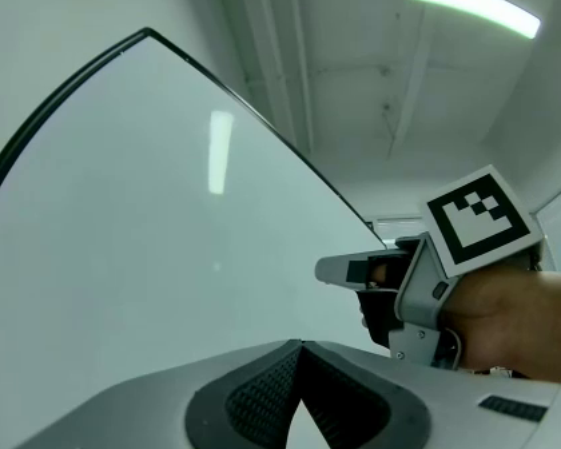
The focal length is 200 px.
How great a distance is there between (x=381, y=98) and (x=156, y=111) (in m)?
2.644

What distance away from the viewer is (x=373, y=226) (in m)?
2.160

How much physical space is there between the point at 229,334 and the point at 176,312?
0.230 feet

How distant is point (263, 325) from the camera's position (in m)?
0.261

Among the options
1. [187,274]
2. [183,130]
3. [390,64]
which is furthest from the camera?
[390,64]

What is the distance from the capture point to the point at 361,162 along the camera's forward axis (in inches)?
100.50

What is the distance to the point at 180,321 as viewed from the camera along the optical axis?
0.606 ft

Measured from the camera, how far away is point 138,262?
174 mm

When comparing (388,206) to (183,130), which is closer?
(183,130)

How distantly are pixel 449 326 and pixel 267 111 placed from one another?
2.546 m

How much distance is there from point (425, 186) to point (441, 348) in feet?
9.086

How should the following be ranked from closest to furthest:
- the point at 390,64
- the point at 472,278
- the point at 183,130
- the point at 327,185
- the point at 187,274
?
the point at 472,278 → the point at 187,274 → the point at 183,130 → the point at 327,185 → the point at 390,64

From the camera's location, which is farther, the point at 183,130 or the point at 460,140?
the point at 460,140

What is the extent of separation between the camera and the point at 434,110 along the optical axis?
201.6 centimetres

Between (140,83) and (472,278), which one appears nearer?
(472,278)

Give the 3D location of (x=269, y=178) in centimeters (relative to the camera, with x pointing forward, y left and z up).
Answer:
(37.9, 2.2, 8.7)

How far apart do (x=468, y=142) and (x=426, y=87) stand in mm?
1311

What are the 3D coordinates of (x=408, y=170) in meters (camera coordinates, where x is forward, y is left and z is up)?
(2.338, -1.663, 0.746)

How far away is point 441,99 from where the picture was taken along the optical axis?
186.3 centimetres

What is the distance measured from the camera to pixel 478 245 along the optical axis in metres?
0.086

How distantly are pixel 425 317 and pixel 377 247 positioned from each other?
857 mm

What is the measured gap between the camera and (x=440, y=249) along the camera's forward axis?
0.102 m

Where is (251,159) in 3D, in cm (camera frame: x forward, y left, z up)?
(35.7, 5.2, 11.6)
